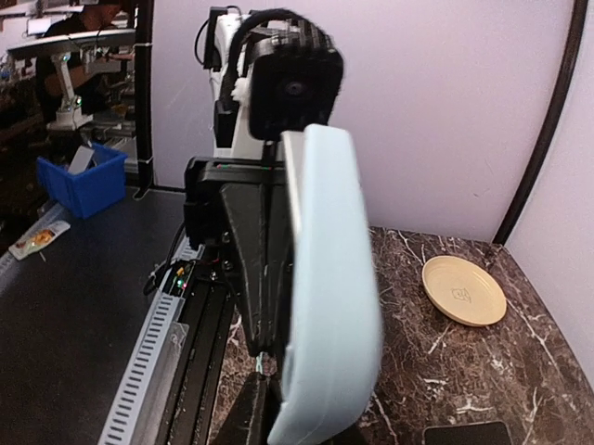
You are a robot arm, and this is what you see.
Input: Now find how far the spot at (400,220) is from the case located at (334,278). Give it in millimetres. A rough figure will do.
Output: 808
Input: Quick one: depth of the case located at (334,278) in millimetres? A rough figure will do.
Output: 55
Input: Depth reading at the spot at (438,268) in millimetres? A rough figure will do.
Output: 619
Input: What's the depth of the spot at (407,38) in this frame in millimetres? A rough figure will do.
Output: 567
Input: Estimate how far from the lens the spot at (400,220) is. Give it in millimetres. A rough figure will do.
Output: 809
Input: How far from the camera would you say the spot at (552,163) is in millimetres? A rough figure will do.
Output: 634
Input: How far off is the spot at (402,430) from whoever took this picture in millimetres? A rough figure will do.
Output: 78
